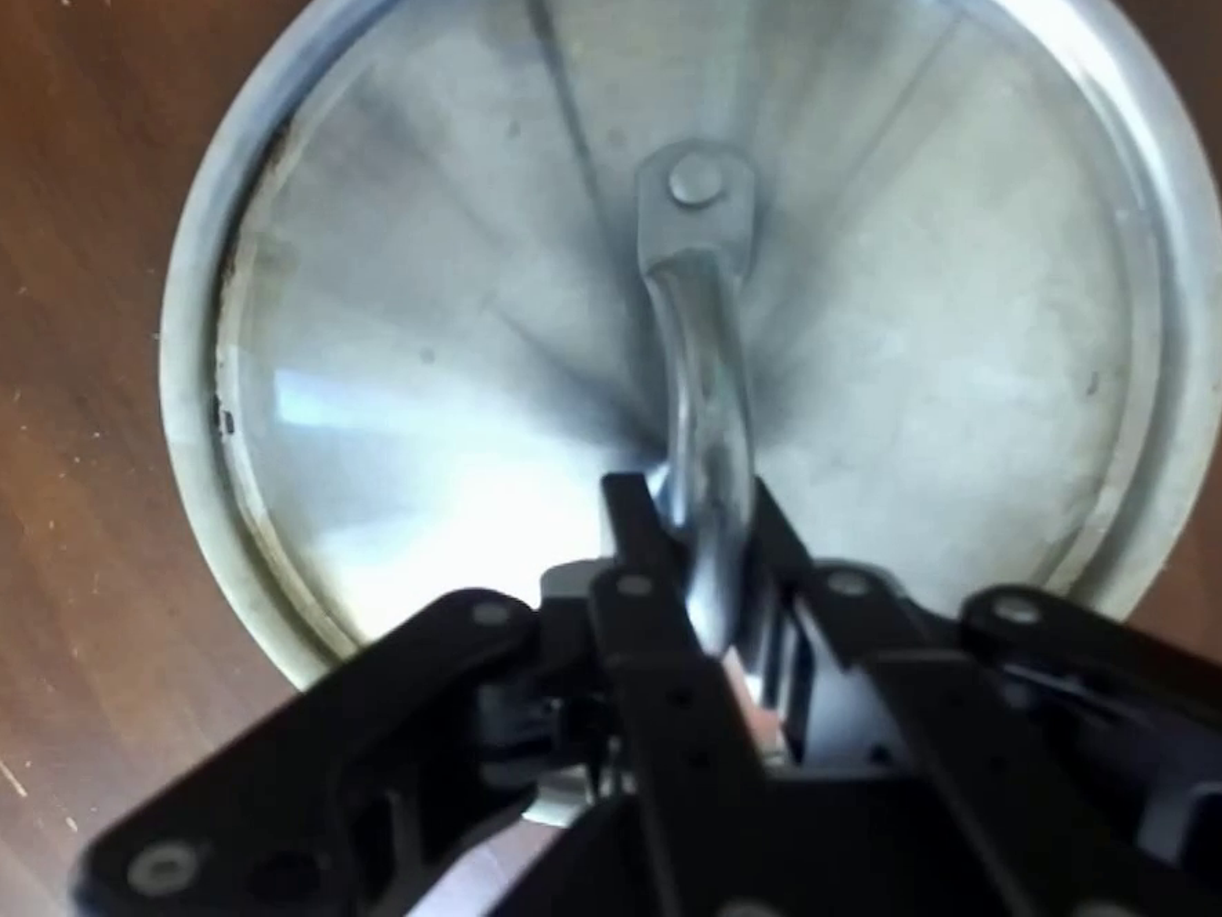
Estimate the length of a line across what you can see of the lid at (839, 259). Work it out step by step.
Physical span ≈ 18.5 cm
Edge pixels: (167, 311), (1218, 231)
Span in the image = √((1218 − 167)² + (311 − 231)²) = 1054 px
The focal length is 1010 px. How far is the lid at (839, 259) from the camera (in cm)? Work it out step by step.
Depth = focal length × physical span ÷ span in the image = 1010 × 18.5 ÷ 1054 = 17.7 cm
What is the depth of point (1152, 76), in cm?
16.5
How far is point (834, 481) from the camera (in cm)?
19.8
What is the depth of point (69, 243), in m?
0.204
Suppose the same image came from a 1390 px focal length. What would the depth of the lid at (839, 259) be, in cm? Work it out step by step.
Depth = focal length × physical span ÷ span in the image = 1390 × 18.5 ÷ 1054 = 24.4 cm
